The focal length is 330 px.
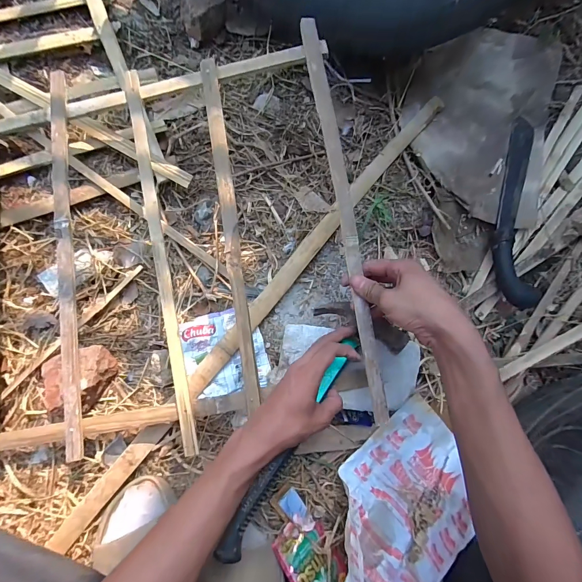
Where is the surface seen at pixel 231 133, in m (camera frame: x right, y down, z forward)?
(-0.099, -0.260, 0.543)

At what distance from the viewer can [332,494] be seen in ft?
1.519

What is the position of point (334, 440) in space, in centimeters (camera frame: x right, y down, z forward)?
(6.2, 21.5, 47.1)

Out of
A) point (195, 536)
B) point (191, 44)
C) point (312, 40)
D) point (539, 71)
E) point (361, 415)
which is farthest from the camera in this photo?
point (539, 71)

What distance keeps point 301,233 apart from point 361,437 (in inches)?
12.58

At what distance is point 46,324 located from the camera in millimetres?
457

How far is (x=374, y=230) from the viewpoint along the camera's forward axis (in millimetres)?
540

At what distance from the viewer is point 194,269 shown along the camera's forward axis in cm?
49.4

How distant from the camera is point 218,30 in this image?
560mm

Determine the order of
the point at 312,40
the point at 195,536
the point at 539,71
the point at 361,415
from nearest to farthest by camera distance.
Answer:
the point at 195,536 < the point at 312,40 < the point at 361,415 < the point at 539,71

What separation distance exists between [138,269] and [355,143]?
16.40 inches

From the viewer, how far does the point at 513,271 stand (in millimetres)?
538

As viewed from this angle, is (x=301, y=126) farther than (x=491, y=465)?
Yes

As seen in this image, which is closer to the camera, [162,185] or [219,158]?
[219,158]

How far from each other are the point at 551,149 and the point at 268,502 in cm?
76.6

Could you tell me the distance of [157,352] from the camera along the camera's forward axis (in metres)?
0.463

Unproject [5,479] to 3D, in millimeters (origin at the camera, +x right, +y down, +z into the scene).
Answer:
(-368, 243, 423)

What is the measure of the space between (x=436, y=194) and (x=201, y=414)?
0.518 metres

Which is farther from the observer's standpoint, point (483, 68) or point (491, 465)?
point (483, 68)

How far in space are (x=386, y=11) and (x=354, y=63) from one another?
88 mm

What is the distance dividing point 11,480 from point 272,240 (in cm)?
47.4

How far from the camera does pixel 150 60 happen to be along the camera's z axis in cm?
54.5

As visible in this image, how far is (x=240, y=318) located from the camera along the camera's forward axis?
0.415 m
